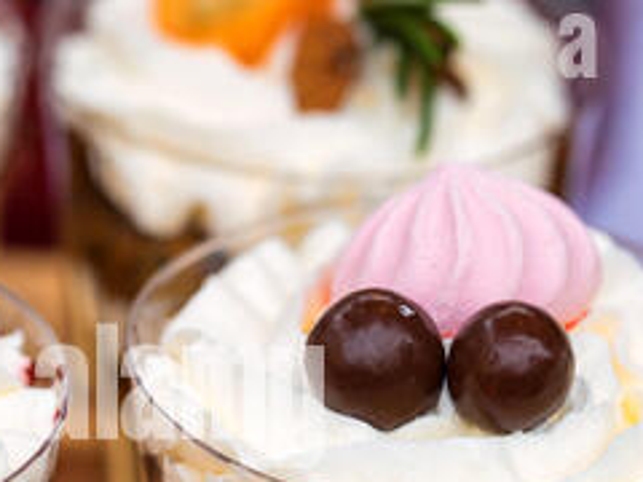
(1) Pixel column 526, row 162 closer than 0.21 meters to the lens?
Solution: No
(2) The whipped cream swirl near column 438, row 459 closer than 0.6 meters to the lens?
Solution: Yes
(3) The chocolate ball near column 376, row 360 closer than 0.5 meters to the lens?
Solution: Yes
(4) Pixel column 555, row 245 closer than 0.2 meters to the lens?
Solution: No
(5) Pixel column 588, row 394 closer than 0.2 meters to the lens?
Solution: No
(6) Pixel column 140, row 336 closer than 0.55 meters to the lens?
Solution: Yes
